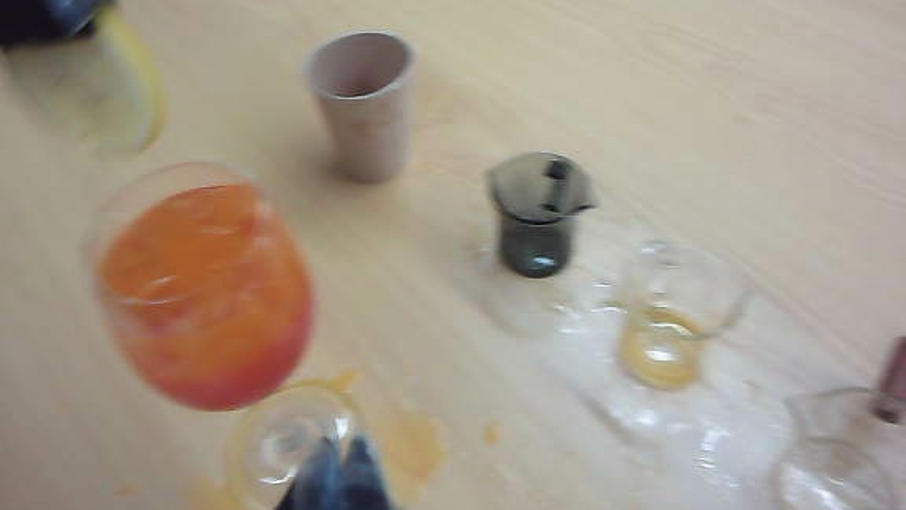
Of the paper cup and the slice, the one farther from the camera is the paper cup.
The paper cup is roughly 0.061 m across.
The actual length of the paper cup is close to 0.107 m.
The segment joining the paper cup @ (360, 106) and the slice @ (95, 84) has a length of 0.238 m.
